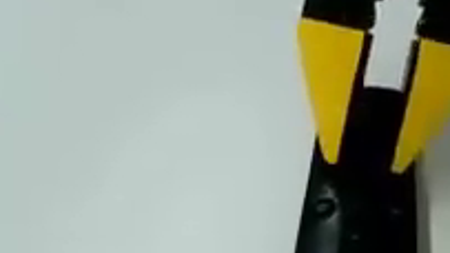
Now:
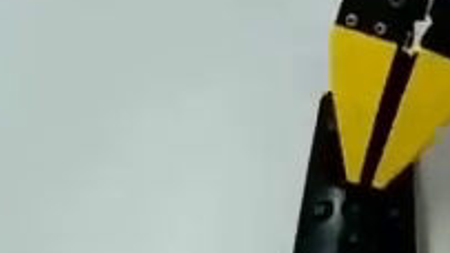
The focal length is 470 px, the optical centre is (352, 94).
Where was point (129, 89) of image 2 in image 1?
[135, 85]
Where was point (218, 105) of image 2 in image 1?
[222, 100]
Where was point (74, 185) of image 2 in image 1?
[79, 180]
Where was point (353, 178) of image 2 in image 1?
moved
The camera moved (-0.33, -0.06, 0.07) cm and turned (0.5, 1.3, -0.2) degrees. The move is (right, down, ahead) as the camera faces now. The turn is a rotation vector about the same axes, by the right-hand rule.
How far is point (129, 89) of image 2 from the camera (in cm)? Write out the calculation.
Match in image 1: (135, 85)
Lens distortion: too large to triangulate
Estimated depth ≈ 22.2 cm
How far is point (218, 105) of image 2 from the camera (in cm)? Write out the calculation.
Match in image 1: (222, 100)
Lens distortion: small
Without the rotation = (222, 100) rotated by (-0.5, -1.3, 0.2) degrees = (210, 104)
Disparity in x = 210 - 218 = -8 px, too small to triangulate
Estimated depth ≈ 21.5 cm
